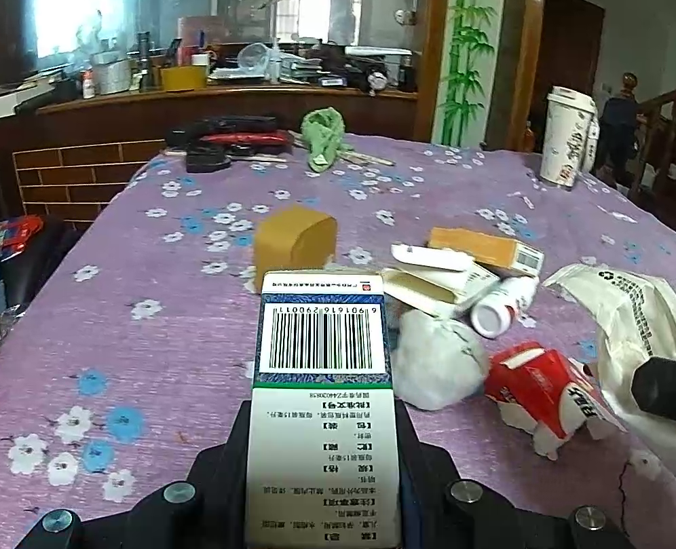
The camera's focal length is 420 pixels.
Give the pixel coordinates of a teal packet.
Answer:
I can't see the teal packet here.
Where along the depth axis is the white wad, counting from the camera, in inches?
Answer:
Roughly 8.7 in from the viewpoint.
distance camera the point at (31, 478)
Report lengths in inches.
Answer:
Depth: 6.1 in.
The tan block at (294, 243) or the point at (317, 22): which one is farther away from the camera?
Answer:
The point at (317, 22) is the more distant one.
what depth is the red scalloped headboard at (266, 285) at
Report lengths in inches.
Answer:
I don't see the red scalloped headboard anywhere in the frame.
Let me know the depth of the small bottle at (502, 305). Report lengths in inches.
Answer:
Roughly 11.3 in from the viewpoint.
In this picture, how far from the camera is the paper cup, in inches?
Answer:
The camera is 25.3 in from the paper cup.
